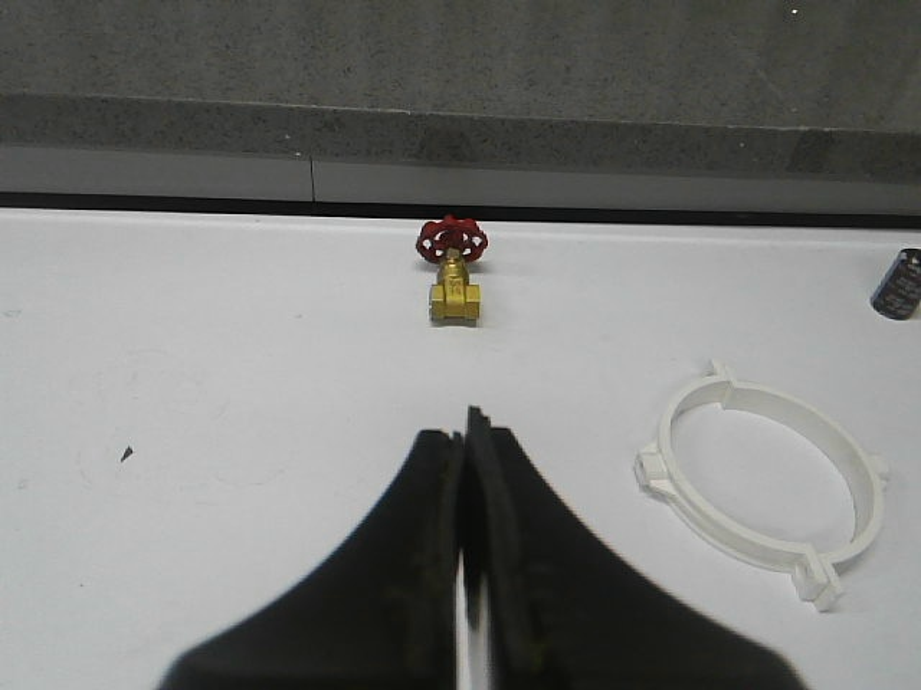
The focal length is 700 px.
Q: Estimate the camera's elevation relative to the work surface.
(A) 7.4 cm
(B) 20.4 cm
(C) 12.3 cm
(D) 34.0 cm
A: D
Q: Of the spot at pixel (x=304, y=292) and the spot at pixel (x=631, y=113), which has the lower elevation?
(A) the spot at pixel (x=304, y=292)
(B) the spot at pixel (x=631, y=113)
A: A
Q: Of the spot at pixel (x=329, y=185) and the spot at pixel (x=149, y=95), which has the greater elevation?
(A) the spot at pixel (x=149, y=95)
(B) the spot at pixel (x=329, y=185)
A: A
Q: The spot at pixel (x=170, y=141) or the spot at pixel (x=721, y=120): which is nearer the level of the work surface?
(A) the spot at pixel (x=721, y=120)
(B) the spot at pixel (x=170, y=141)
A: B
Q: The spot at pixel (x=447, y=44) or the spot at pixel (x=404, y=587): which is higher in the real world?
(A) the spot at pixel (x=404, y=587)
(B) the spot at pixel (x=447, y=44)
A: A
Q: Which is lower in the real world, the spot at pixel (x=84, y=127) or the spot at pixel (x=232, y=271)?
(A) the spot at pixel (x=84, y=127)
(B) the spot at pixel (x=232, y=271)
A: B
